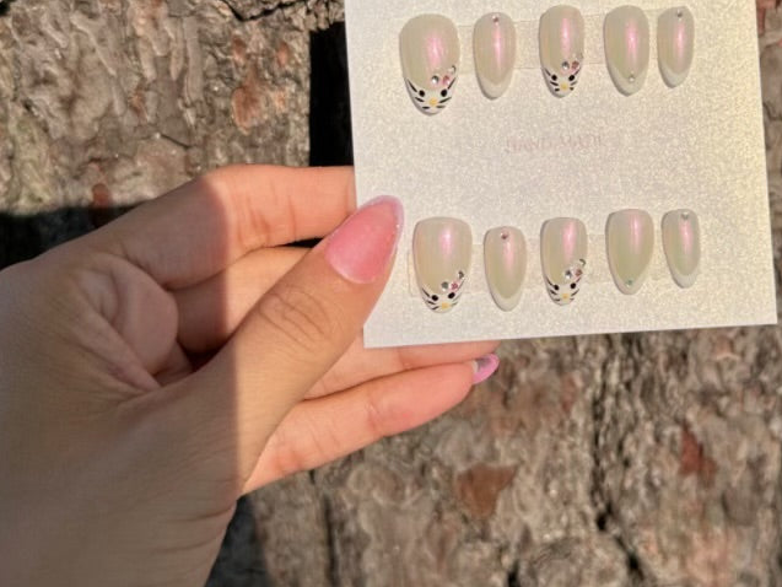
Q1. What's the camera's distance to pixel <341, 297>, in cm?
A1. 41.3 centimeters

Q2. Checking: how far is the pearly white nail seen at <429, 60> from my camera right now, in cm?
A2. 42.0 centimeters

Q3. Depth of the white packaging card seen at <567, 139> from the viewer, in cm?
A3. 42.6 centimeters

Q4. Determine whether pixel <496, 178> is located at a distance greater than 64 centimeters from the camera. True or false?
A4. False

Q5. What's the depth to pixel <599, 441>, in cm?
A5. 46.5 centimeters

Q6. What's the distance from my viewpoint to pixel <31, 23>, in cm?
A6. 42.3 centimeters

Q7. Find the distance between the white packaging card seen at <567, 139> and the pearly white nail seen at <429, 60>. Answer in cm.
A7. 3.8 centimeters

